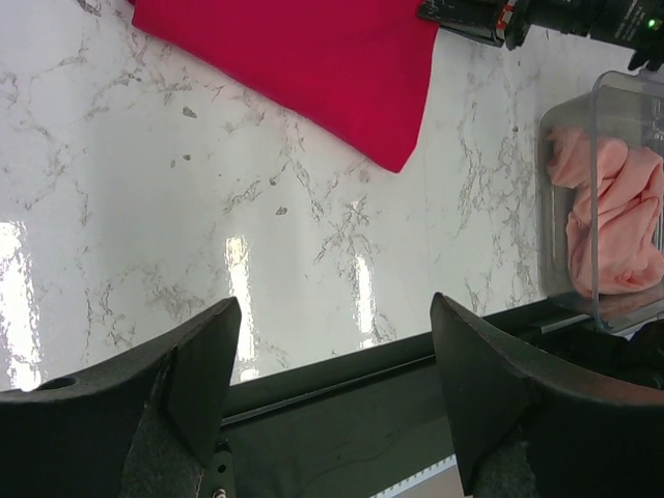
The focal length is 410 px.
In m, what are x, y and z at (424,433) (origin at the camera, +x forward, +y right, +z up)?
(0.441, 0.095, -0.199)

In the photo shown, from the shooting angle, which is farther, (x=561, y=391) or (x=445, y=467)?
(x=445, y=467)

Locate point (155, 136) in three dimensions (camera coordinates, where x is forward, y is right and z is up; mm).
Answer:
(293, -132, 83)

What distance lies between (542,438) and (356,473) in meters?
0.376

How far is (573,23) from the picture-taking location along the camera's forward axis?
1.133 feet

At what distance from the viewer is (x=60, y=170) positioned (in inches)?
10.39

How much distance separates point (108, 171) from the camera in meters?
0.278

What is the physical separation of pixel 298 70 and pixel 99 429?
0.326 m

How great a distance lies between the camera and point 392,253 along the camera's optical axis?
16.31 inches

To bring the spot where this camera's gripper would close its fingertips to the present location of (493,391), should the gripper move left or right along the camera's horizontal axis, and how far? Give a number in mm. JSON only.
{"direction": "right", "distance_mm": 36}

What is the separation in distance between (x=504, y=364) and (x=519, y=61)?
537mm

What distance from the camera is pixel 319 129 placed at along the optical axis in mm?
363

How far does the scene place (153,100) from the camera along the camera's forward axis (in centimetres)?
29.1

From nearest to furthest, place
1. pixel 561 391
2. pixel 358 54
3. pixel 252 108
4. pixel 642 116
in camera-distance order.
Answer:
pixel 561 391, pixel 252 108, pixel 358 54, pixel 642 116

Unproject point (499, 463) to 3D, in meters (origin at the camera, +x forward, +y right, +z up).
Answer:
(0.085, 0.034, -0.045)

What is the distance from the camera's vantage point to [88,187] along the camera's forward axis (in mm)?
272

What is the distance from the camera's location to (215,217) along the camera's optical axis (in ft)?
1.045

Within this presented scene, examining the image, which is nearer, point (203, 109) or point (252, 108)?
point (203, 109)

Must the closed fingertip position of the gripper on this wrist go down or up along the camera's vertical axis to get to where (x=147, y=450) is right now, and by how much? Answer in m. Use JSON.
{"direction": "down", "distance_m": 0.019}

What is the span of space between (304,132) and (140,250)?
166mm

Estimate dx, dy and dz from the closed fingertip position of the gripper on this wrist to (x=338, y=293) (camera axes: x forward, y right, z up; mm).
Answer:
(233, 3, -21)

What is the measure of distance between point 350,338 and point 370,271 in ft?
0.224

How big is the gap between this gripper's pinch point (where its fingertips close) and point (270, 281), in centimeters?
20.4

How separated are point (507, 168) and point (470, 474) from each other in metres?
0.468

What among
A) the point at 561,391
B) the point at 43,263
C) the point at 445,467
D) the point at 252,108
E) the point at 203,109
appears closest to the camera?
the point at 561,391

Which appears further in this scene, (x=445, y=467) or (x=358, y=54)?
(x=445, y=467)

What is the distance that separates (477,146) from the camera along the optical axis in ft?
1.557
